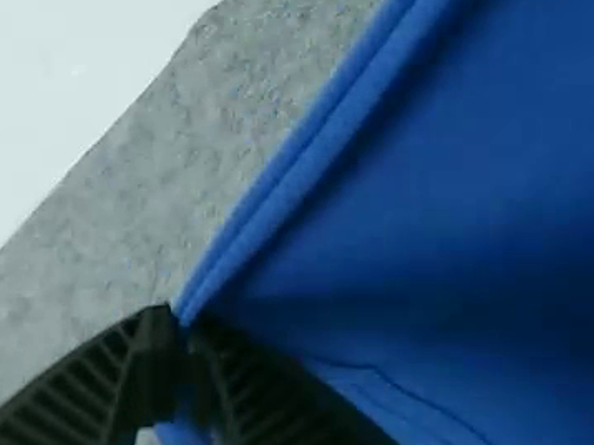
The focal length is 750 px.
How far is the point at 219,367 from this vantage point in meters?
0.118

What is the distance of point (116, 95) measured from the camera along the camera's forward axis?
0.965 feet

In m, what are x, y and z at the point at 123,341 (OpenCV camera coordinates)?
(-0.028, 0.019, 0.121)

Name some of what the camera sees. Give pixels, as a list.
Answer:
- grey table [108,248]

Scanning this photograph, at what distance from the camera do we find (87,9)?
295mm

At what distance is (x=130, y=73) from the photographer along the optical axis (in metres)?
0.292

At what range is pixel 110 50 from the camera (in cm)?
29.4

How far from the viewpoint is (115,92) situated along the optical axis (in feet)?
0.965

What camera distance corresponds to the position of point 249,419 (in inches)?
4.13

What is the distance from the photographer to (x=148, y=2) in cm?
28.8
